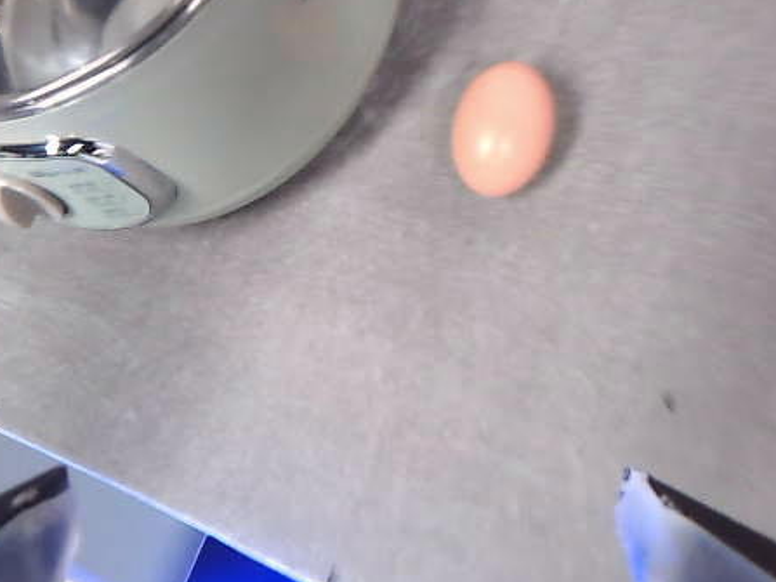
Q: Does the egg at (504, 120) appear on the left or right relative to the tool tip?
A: Right, that's it.
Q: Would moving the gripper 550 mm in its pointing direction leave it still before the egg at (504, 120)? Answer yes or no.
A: No.
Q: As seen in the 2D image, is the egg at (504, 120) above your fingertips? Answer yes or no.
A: Yes.
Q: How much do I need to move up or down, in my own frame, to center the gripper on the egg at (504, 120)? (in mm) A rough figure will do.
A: It's 37 mm up.
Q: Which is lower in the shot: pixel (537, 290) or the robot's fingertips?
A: The robot's fingertips are lower in the shot.
